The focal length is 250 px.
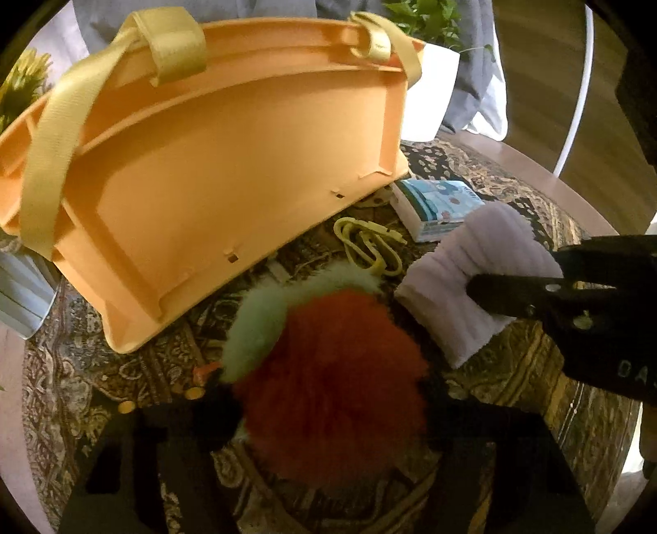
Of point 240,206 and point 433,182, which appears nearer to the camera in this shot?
point 240,206

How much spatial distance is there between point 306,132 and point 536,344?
8.03 inches

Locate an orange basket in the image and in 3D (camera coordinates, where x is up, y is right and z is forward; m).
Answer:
[230,173], at (0.055, -0.049, 0.117)

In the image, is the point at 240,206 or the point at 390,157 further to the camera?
the point at 390,157

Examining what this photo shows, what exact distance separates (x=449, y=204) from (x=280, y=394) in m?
0.171

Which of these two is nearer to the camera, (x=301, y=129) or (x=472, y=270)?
(x=472, y=270)

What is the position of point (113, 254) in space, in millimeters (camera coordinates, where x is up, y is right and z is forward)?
(11, -99, 87)

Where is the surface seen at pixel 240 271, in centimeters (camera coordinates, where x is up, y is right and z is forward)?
(0.4, -5.2, 14.7)

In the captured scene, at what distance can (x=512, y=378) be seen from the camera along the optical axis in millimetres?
111

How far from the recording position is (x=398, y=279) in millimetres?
156

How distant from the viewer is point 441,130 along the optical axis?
370 millimetres

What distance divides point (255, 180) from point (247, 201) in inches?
0.53

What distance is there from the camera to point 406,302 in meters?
0.127

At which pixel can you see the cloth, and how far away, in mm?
[443, 287], 110 mm

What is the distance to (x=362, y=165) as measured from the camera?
0.196 m

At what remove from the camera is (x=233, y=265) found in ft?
0.485

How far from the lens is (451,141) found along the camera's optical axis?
0.339 meters

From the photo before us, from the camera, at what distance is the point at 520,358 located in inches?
4.63

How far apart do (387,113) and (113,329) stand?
0.247 m
